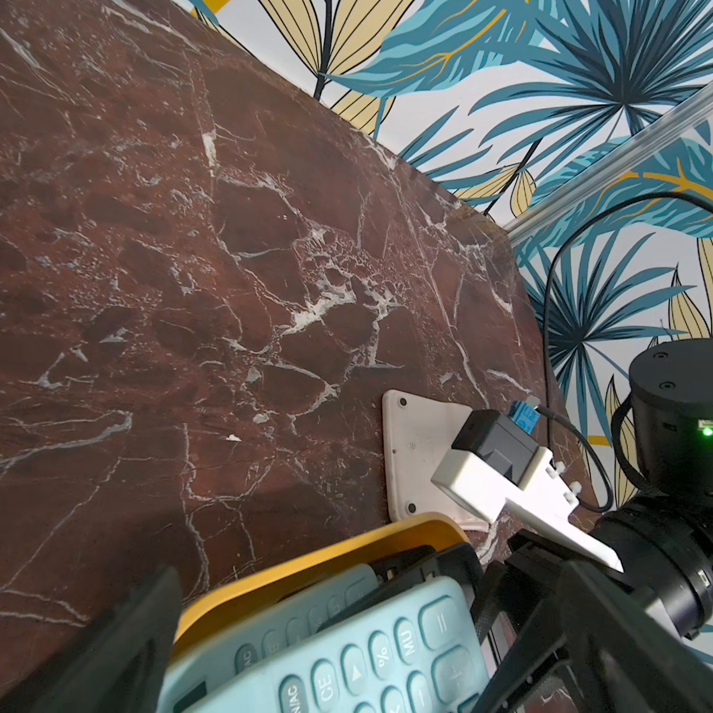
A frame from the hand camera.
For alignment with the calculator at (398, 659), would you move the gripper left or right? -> right
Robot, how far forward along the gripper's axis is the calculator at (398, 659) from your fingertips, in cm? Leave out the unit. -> 4.1
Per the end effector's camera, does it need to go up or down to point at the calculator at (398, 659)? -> down
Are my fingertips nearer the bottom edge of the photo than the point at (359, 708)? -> no
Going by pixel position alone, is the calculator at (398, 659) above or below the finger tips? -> below
